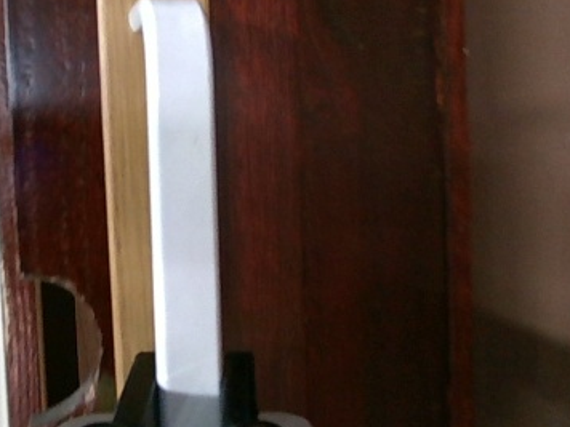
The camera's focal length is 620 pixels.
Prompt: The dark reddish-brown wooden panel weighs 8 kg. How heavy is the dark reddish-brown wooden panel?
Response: The dark reddish-brown wooden panel weighs 8 kg.

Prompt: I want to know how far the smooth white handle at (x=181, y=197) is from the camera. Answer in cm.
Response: around 13.1 cm

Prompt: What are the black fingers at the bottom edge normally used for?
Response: Grasping and holding things

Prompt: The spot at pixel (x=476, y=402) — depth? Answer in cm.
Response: around 30.5 cm

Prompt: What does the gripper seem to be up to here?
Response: Gripping a long white bar

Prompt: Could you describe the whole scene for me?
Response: A long, smooth white bar runs up the view from a pair of black gripper fingers at the bottom. Behind it are dark reddish-brown wooden surfaces and a strip of lighter wood, with a rounded cutout at the lower left. A plain brownish-grey surface fills the right side.

